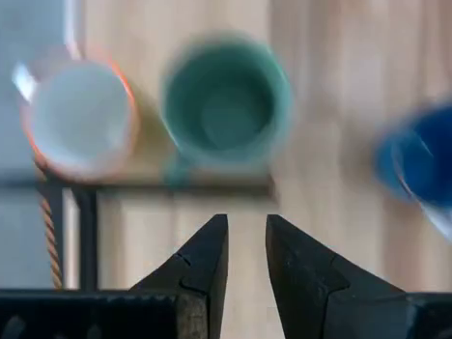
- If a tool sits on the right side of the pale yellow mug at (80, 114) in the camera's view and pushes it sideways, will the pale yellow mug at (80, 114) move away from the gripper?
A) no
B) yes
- B)
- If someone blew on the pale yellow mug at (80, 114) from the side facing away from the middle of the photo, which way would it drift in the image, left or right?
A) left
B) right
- B)
